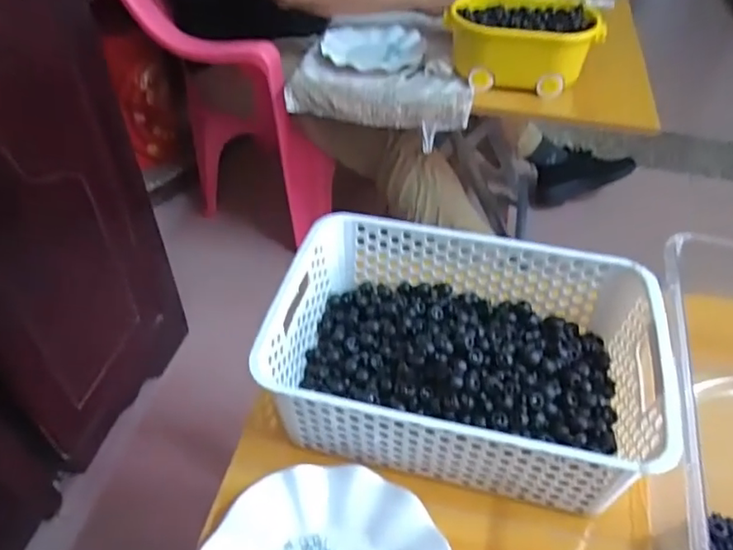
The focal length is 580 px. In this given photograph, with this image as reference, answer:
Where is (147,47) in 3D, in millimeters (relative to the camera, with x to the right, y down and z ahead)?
(-519, -539, 1373)

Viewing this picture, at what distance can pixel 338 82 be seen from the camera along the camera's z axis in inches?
38.11

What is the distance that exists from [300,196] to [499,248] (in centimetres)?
78.7

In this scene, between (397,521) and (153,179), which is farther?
(153,179)

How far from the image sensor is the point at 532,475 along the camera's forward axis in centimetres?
42.7

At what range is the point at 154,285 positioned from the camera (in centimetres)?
105.0

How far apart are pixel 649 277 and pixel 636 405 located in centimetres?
11.0

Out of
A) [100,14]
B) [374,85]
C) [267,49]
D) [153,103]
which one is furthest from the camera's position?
[153,103]

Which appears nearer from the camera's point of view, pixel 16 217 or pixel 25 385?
pixel 16 217

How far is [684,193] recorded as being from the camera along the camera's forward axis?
5.214 feet

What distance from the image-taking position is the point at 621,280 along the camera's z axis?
1.696 feet

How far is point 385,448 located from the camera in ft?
1.487

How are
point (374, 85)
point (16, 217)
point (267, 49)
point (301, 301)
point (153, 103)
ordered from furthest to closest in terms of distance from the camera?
point (153, 103)
point (267, 49)
point (374, 85)
point (16, 217)
point (301, 301)

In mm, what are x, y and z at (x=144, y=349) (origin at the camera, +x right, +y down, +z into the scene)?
(-404, 136, 1053)

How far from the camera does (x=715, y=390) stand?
518 mm

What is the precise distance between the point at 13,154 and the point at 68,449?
460 millimetres

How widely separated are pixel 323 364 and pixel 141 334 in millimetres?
625

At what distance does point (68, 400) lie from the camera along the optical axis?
34.55 inches

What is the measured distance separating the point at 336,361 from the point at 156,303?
0.646 meters

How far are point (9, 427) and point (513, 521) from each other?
720 millimetres

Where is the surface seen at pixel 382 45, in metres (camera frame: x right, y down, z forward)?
(0.030, -0.420, 1.062)

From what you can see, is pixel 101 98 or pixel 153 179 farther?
pixel 153 179

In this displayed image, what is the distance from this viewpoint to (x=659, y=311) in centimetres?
46.7
